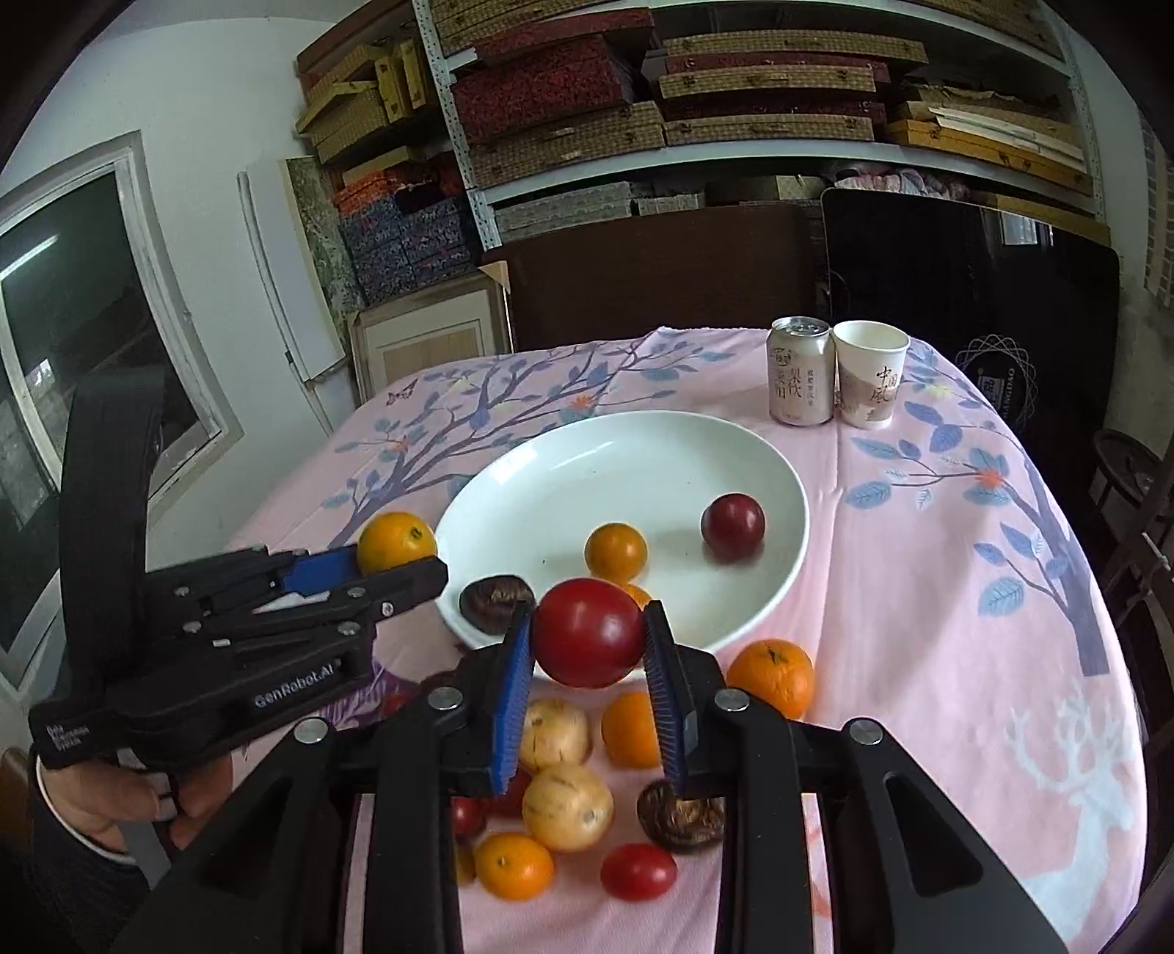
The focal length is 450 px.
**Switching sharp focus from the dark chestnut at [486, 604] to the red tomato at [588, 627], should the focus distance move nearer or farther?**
nearer

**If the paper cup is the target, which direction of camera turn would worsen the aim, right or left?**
left

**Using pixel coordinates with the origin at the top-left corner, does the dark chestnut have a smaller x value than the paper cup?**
yes

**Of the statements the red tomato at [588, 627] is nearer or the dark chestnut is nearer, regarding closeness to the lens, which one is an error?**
the dark chestnut is nearer

